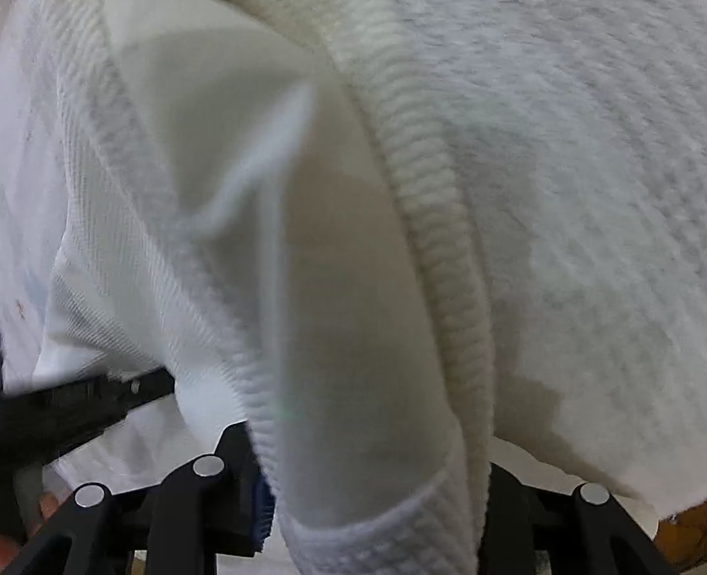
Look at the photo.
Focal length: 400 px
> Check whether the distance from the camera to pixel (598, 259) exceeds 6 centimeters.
yes
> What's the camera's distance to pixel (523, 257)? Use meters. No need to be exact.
approx. 0.11 meters
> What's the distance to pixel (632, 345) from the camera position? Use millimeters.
approx. 103 millimeters
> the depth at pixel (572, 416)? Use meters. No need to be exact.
approx. 0.12 meters
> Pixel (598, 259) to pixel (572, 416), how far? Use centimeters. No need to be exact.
approx. 6 centimeters
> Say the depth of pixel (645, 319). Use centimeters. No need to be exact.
approx. 10 centimeters
